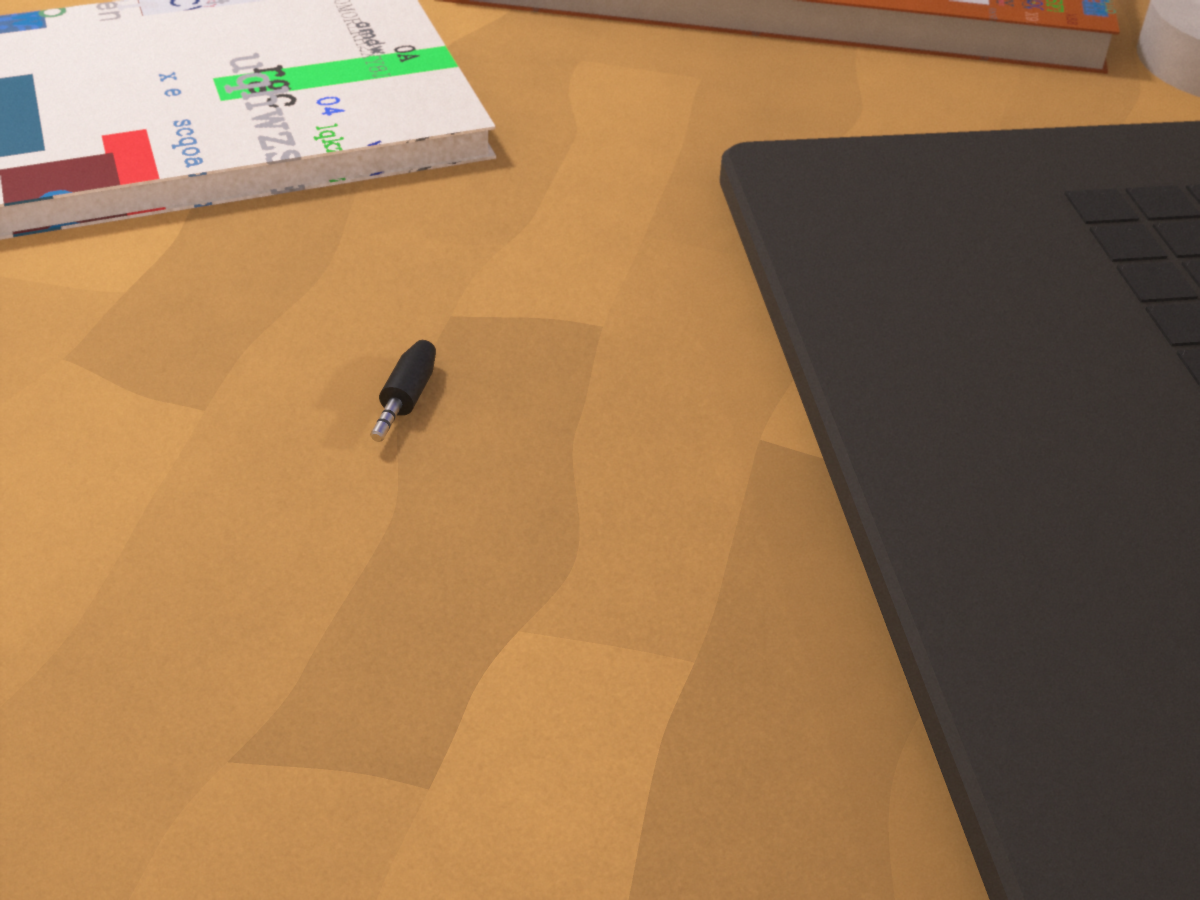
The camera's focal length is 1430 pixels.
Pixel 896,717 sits 29.2 cm from the camera.
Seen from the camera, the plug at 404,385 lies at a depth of 35.2 cm.
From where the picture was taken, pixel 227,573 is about 31.6 cm away.
